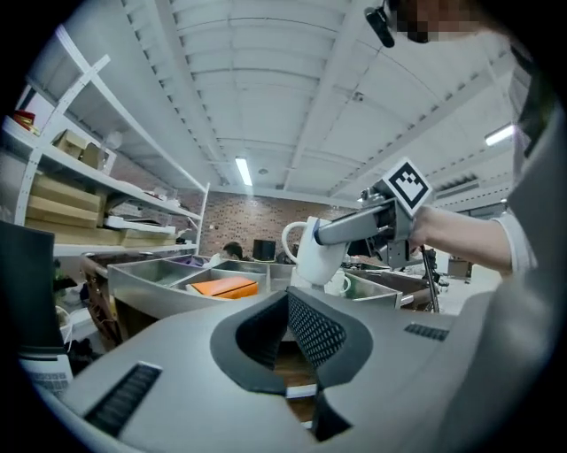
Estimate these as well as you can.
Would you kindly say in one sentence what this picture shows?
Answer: It shows a fisheye view of an indoor workspace where a gripper is holding a white mug near some open bins.
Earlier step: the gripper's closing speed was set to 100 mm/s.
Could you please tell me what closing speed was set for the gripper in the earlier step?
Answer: 100 mm/s
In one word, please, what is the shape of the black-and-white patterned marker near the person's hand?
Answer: Square
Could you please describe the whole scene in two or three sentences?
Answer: A white mug is held up by a gripper carrying a black-and-white marker, with a person's arm reaching in from the right. Behind it are open metal-look bins, one with an orange item in it, and shelves loaded with boxes stand on the left. The room has a brick wall at the back and a white ceiling with bright lights.
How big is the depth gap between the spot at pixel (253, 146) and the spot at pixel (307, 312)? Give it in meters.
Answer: 2.15 m
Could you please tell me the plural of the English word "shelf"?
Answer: Shelves
